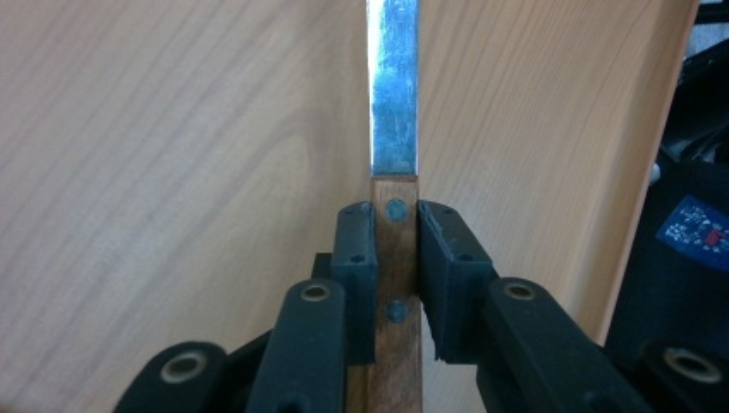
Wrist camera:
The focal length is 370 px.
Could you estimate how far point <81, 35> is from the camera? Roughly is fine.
0.12 meters
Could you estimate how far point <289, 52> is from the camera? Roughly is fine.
0.13 meters
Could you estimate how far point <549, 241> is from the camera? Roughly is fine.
0.15 meters
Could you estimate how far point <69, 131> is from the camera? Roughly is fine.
0.11 meters
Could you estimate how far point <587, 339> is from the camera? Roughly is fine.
0.06 meters
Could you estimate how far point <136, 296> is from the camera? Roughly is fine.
0.11 meters
